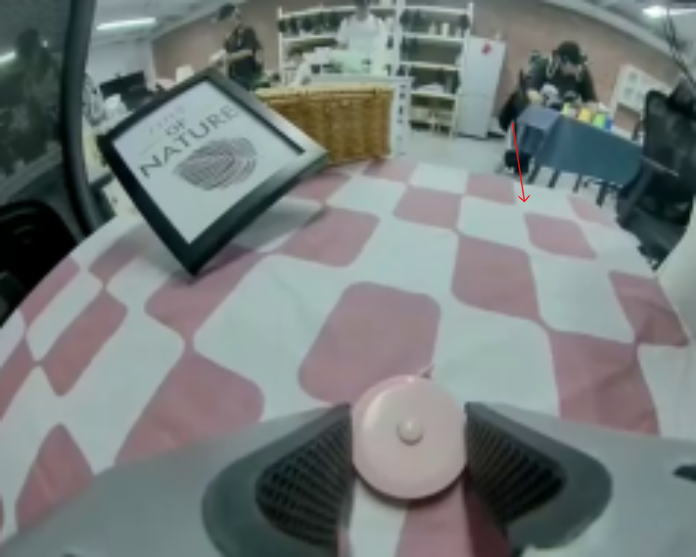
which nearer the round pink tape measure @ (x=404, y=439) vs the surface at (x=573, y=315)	The round pink tape measure @ (x=404, y=439).
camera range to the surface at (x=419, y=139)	121.0 in.
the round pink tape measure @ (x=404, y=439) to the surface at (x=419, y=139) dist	144.7 in.
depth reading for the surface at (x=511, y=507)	2.4 in.
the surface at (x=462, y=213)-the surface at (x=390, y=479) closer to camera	The surface at (x=390, y=479).
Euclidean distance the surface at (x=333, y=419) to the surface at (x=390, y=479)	1.6 in.
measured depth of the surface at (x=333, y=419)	4.0 in.
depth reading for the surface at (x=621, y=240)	7.2 in.
